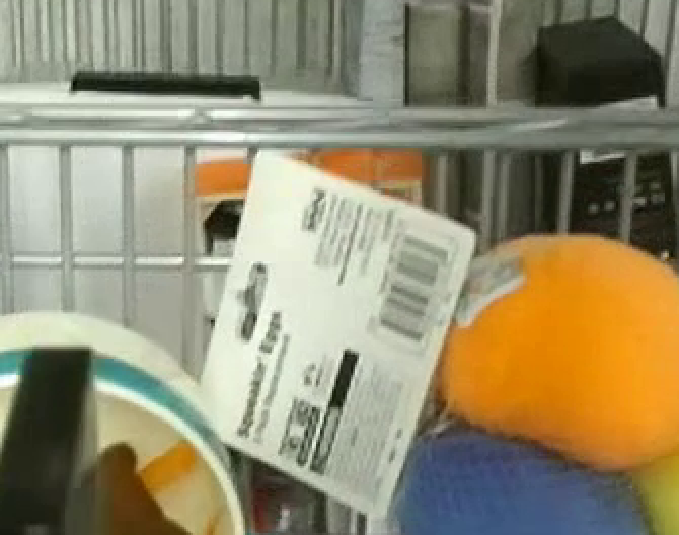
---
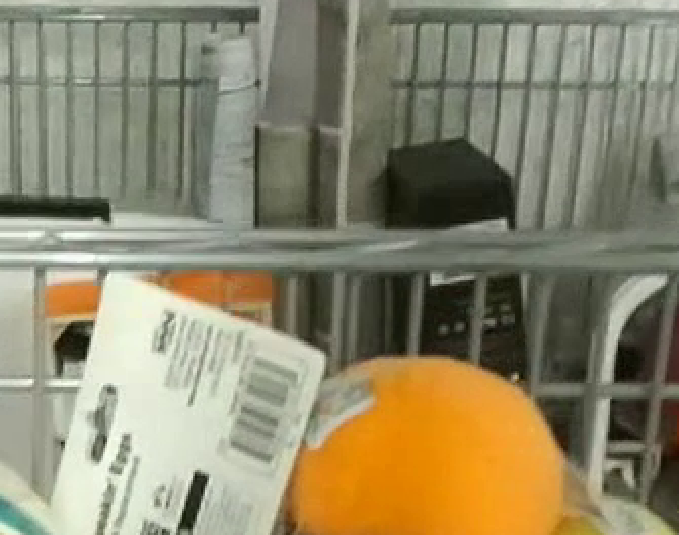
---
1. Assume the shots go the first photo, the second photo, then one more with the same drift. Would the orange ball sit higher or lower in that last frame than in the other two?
Lower.
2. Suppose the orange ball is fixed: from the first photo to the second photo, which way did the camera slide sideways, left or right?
Right.
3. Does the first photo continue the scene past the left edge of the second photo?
Yes.
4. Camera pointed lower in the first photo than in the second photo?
Yes.
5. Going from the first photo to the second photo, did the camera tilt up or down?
Up.
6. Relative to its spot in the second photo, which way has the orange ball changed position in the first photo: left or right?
Right.
